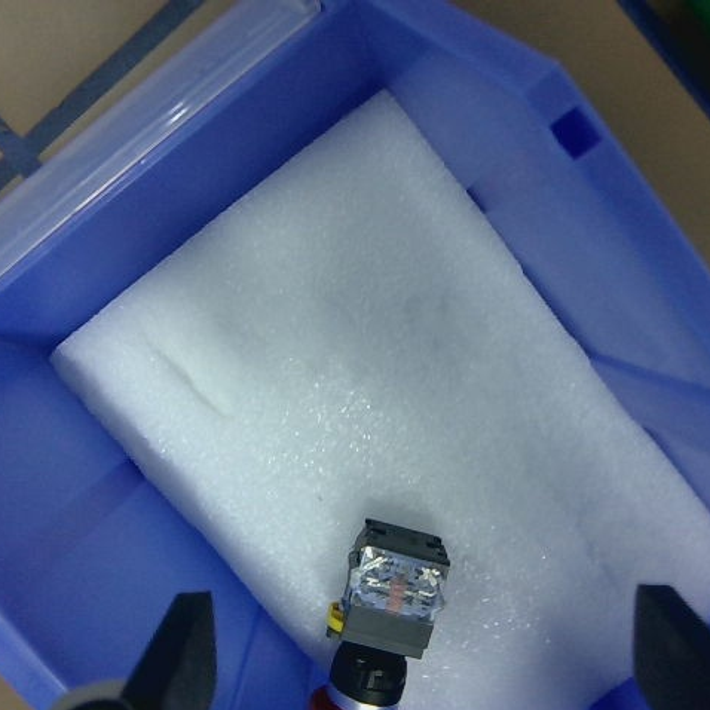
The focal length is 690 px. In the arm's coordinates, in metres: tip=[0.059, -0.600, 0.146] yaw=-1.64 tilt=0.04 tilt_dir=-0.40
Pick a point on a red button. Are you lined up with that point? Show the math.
Red button: pixel (389, 611)
Going straight down, the gripper lands at: (394, 479)
Gap right in the picture ≈ -0.004 m
Gap up in the picture ≈ -0.042 m
Picture right, in the arm's axes = (cos(yaw), sin(yaw)) = (cos(-1.64), sin(-1.64)) = (-0.069, -0.998)
Picture up, in the arm's axes = (-sin(yaw), cos(yaw)) = (0.998, -0.069)
Move = gap right × picture right + gap up × picture up = -0.004 × (-0.069, -0.998) + (-0.042) × (0.998, -0.069) = (-0.042, 0.007) m
New position = tip + move = (0.059, -0.600) + (-0.042, 0.007) = (0.017, -0.593) m
Length of the move = √((-0.042)² + 0.007²) = 0.043 m
Lined up (within 0.02 m)? 0.043 ≥ 0.02, so no
